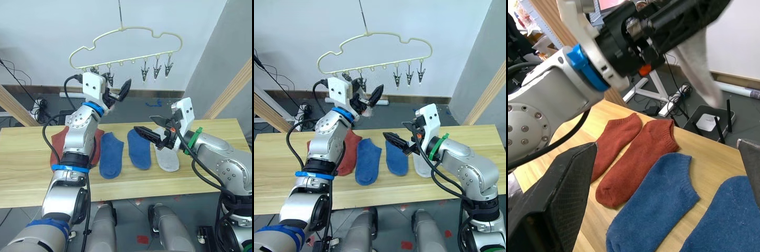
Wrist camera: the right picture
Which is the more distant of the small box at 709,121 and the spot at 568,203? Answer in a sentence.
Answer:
The small box at 709,121 sits farther back.
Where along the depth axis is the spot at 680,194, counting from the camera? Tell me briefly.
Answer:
Roughly 291 millimetres.
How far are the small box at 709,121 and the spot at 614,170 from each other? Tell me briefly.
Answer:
roughly 832 millimetres
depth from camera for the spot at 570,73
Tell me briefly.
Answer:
190 millimetres.
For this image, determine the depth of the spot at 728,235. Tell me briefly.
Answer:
Around 228 millimetres.
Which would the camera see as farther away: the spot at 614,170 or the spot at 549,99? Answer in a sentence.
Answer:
That's the spot at 614,170.
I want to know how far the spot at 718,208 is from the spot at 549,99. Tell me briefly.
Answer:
Somewhere around 233 millimetres.
